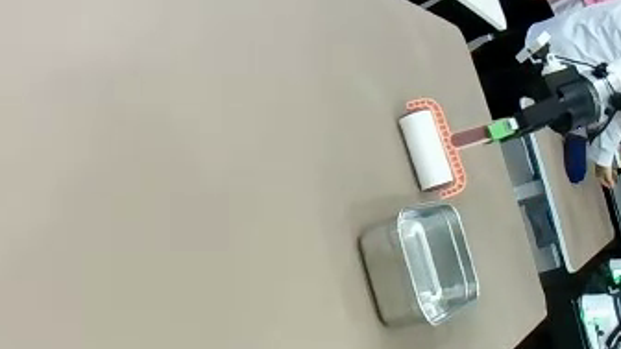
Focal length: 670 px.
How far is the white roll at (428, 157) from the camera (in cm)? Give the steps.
True size ~ 10.2 cm
Endpoints: (414, 113), (438, 187)
Size in pixels = sqrt((438 - 414)**2 + (187 - 113)**2) = 78 px
Distance = focal length * true size / size in pixels = 670 * 10.2 / 78 = 87.6 cm
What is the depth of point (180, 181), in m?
0.50
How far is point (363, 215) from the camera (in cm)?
73.1
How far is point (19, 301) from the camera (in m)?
0.36
